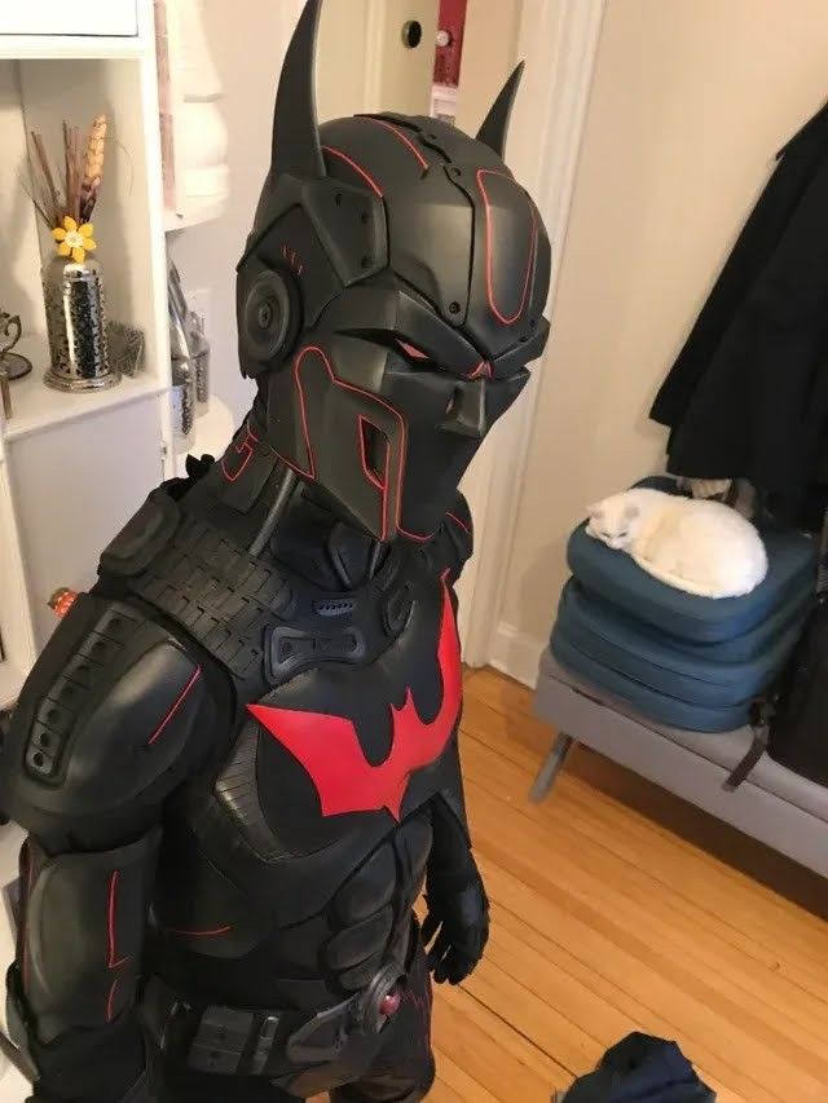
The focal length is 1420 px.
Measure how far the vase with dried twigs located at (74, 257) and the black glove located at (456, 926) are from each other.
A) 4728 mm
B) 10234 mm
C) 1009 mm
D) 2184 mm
C
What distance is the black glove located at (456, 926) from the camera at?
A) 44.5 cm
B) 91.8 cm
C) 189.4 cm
C
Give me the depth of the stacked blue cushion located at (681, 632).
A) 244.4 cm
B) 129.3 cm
A
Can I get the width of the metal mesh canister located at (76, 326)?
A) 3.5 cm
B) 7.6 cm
B
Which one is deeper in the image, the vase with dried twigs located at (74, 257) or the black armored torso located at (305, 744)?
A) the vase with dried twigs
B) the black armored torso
A
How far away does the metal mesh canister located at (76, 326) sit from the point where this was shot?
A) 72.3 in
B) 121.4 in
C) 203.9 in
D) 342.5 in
A
